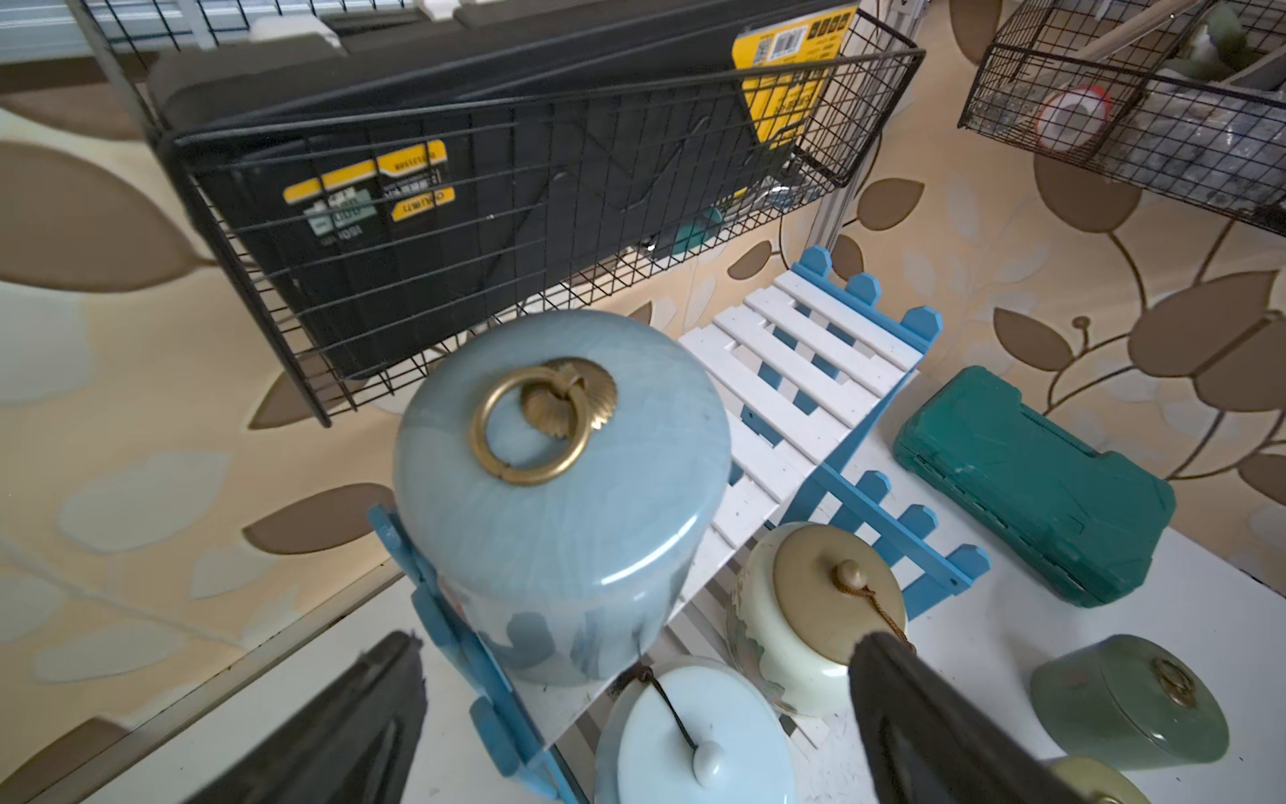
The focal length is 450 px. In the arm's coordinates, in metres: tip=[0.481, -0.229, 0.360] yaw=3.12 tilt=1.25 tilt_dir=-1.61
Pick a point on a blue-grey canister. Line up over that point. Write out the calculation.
Blue-grey canister: at (557, 501)
Where the gripper would land: (618, 785)
Gap right in the image ≈ -0.018 m
Gap up in the image ≈ 0.018 m
Image right, in the arm's axes = (cos(yaw), sin(yaw)) = (cos(3.12), sin(3.12)) = (-1.000, 0.022)
Image up, in the arm's axes = (-sin(yaw), cos(yaw)) = (-0.022, -1.000)
Move = gap right × image right + gap up × image up = -0.018 × (-1.000, 0.022) + 0.018 × (-0.022, -1.000) = (0.018, -0.018) m
New position = tip + move = (0.481, -0.229) + (0.018, -0.018) = (0.499, -0.247) m
Distance to move = √(0.018² + (-0.018)²) = 0.025 m
Lined up already (within 0.02 m)? 0.025 ≥ 0.02, so no
